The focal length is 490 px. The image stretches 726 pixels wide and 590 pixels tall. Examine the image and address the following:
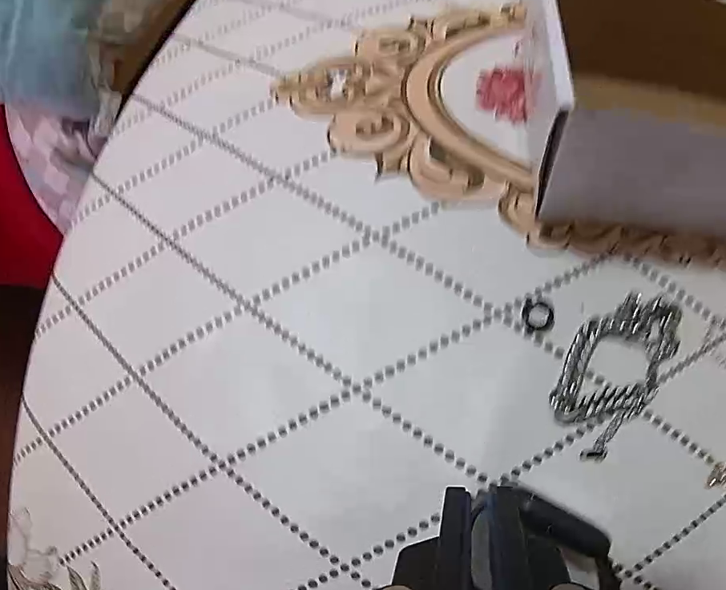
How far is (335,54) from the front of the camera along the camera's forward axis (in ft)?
0.923

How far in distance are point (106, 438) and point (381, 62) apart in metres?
0.245

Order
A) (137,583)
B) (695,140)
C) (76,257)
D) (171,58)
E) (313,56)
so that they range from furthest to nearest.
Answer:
(171,58) > (313,56) > (76,257) > (137,583) > (695,140)

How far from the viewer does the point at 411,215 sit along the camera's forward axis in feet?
0.720

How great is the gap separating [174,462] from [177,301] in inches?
2.87

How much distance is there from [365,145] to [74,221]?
0.588 ft

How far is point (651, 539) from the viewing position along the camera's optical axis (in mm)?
144

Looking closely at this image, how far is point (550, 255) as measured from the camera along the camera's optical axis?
0.658 ft

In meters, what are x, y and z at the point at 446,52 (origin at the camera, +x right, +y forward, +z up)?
(0.042, 0.268, 0.147)

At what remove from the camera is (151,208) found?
25.0 centimetres

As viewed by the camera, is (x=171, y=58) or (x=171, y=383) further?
(x=171, y=58)

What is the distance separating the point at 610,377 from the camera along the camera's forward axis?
0.571 feet

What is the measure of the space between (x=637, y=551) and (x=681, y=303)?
10.9cm

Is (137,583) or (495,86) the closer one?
(137,583)

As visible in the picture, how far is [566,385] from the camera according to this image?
17.6 centimetres

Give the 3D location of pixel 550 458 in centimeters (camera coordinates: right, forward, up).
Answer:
(6.8, 16.5, -6.0)

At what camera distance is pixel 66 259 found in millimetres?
249

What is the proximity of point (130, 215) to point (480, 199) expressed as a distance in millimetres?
186

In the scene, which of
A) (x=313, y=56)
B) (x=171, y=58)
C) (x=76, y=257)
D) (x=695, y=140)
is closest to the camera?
(x=695, y=140)

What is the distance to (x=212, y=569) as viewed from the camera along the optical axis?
16.8 centimetres

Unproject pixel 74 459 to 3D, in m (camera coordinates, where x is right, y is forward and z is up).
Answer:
(-0.143, 0.198, -0.069)

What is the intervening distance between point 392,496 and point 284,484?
42mm

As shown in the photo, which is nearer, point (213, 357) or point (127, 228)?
point (213, 357)
